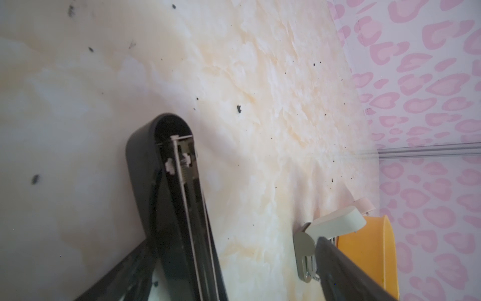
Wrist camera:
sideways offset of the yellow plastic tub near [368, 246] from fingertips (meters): right: 0.215
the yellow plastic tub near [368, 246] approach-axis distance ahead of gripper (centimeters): 11.0
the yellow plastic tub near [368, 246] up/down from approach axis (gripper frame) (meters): down: 0.159
